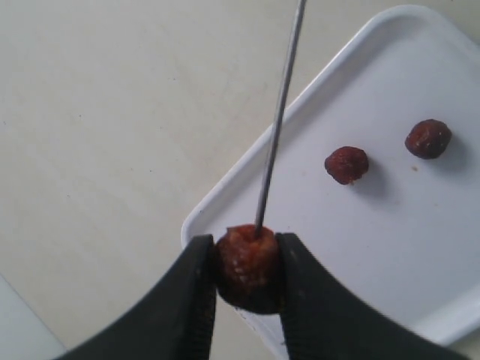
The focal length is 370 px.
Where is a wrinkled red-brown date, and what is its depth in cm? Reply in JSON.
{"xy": [247, 274], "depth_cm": 9.9}
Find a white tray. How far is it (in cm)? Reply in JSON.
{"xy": [395, 234], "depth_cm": 26.4}
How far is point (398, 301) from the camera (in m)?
0.272
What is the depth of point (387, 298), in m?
0.275
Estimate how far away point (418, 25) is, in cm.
23.2
